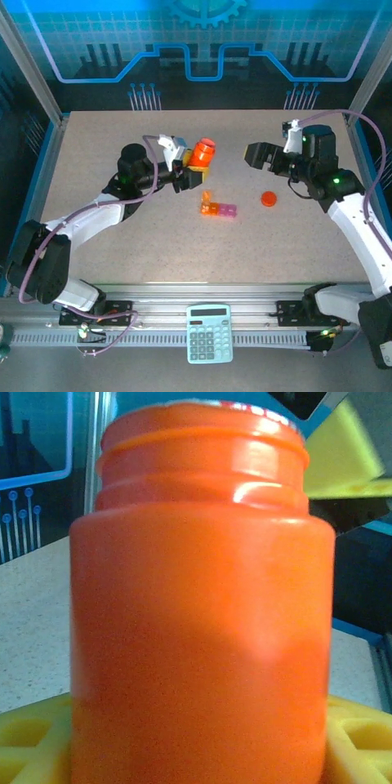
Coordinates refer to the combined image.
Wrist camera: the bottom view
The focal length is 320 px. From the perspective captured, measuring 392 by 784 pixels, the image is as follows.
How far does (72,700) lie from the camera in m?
0.061

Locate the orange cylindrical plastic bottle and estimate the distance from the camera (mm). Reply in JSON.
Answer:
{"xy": [202, 637], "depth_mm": 48}

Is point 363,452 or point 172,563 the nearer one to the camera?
point 172,563

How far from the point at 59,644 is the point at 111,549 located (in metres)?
0.454

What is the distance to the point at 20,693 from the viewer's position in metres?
0.375

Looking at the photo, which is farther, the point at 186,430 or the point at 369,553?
the point at 369,553

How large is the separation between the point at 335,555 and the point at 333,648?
0.191 m

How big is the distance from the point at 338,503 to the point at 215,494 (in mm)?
214

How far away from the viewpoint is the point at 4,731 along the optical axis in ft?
0.208

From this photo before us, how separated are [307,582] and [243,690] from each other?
0.021 metres

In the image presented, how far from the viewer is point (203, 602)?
4.8 centimetres

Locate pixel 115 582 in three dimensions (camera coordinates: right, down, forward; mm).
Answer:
(-13, -1, 50)

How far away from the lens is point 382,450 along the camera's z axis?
0.126m

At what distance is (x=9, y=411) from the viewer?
50.3 centimetres

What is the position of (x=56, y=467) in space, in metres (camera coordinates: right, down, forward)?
(-0.286, -0.247, 0.642)

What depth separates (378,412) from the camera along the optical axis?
0.416 feet

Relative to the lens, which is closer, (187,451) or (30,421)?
(187,451)

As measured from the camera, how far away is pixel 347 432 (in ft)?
0.416
